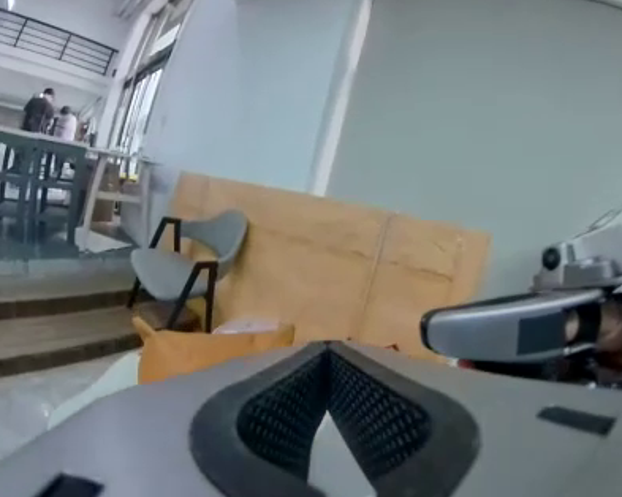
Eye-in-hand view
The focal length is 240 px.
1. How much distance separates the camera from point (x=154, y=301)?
60 inches
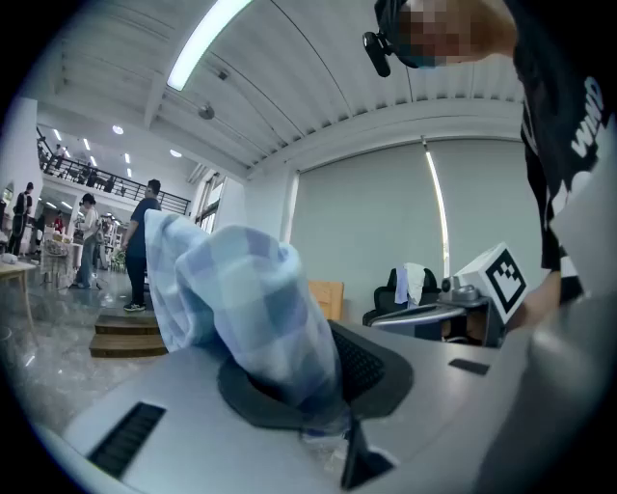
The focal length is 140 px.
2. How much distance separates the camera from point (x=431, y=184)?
45 inches
